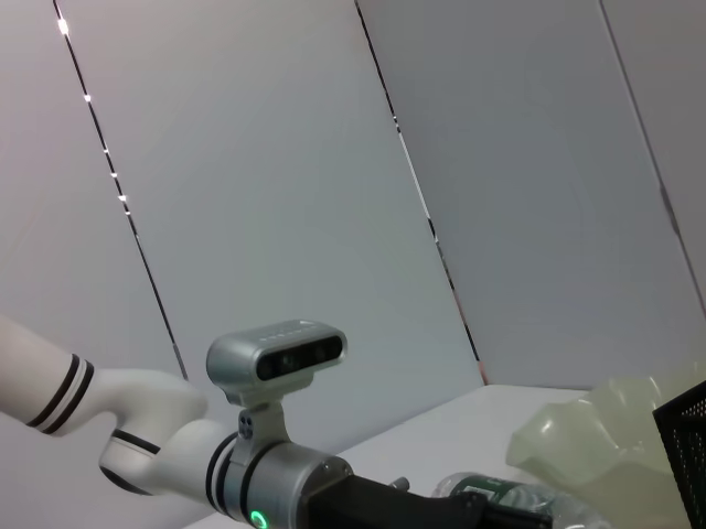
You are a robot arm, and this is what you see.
Question: Say the depth of point (450, 195). (in cm) Answer in JSON.
Answer: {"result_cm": 93.3}

Question: Compute the norm of the vector from point (567, 33) to point (97, 24). (in cm) Answer in JSON.
Answer: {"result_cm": 57.6}

Question: What depth would a depth sensor at the camera report for point (551, 162)? (in cm) Answer in JSON.
Answer: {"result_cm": 74.9}

